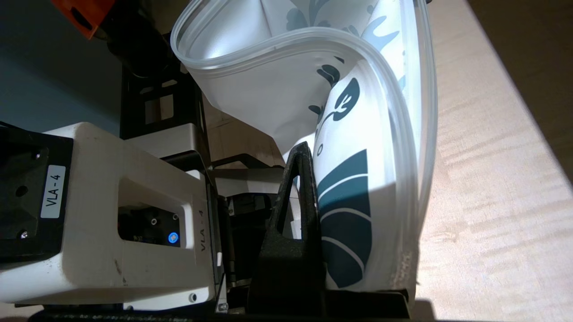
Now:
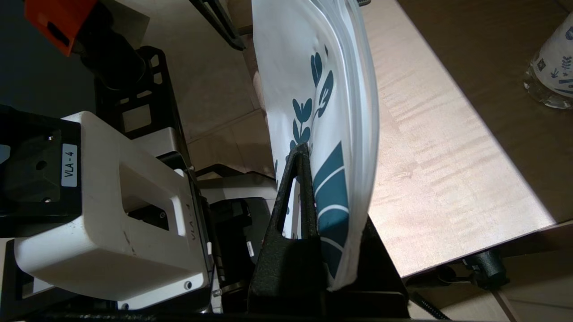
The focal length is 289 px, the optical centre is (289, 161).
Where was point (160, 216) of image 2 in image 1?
[172, 217]
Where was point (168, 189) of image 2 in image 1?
[179, 197]
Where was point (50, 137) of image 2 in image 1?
[38, 155]
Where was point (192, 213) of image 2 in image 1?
[205, 219]
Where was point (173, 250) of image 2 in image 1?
[177, 268]
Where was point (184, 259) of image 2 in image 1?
[188, 275]
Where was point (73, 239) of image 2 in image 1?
[49, 278]
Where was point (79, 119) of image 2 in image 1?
[74, 133]
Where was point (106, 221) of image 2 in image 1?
[93, 252]
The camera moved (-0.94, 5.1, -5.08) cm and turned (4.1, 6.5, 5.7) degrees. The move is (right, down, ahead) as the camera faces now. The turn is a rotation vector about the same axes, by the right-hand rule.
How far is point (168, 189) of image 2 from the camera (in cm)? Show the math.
Same point in image 1: (179, 197)
Lens distortion: small
Without the rotation = (179, 197) rotated by (-4.1, -6.5, -5.7) degrees = (143, 234)
Shift in y = 234 − 189 = 45 px
Pixels from centre = 234 − 161 = 73 px
Depth = (focal length × move down − pixels from centre × move ahead) / shift = (289 × 5.1 − 73 × (-5.08)) / 45 = (1473.9 − (-370.84)) / 45 = 1844.74 / 45 = 41.0 cm
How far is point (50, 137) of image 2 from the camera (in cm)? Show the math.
Same point in image 1: (38, 155)
Lens distortion: small
Without the rotation = (38, 155) rotated by (-4.1, -6.5, -5.7) degrees = (-26, 206)
Shift in x = -26 − 50 = -76 px
Pixels from centre = -26 − 289 = -315 px
Depth = (focal length × move right − pixels from centre × move ahead) / shift = (289 × (-0.94) − (-315) × (-5.08)) / (-76) = (-271.66 − 1600.2) / (-76) = -1871.86 / (-76) = 24.6 cm
